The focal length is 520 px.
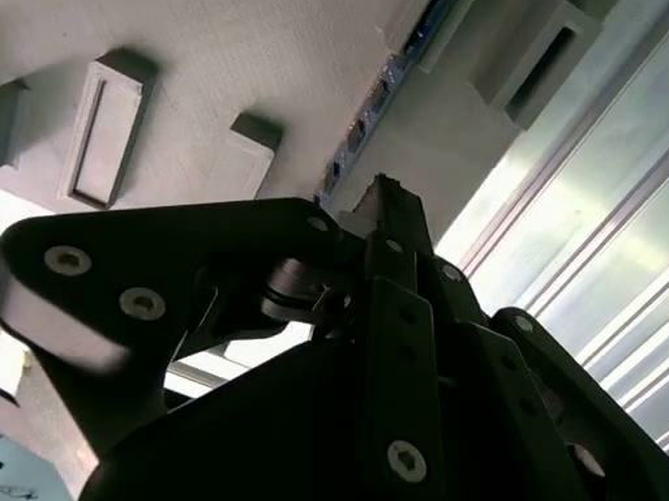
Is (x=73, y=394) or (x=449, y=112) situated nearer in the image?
(x=73, y=394)

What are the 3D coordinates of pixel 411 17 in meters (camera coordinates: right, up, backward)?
(0.021, 0.064, -0.140)

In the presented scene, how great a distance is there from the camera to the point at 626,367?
244mm

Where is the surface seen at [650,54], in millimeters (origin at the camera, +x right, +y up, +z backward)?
(106, 66, -168)

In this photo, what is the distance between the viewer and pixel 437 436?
7.3cm

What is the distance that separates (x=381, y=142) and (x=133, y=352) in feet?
0.440

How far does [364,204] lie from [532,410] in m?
0.087

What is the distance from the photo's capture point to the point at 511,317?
0.123 meters

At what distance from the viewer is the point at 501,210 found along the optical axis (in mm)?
203

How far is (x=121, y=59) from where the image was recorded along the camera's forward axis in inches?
6.79

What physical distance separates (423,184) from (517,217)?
42mm

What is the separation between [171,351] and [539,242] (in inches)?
6.80

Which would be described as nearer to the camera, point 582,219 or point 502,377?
point 502,377

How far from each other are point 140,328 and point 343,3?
5.05 inches

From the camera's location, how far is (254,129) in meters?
0.182

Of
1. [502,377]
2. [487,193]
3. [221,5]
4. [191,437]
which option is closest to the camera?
[191,437]

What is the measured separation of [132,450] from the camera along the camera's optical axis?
2.42 inches

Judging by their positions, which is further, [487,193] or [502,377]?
[487,193]

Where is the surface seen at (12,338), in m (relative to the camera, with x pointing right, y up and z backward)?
(-0.046, -0.013, -0.075)

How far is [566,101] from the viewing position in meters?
0.178

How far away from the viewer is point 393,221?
0.140m

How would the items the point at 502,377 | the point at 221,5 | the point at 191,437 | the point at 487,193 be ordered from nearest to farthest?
1. the point at 191,437
2. the point at 502,377
3. the point at 221,5
4. the point at 487,193
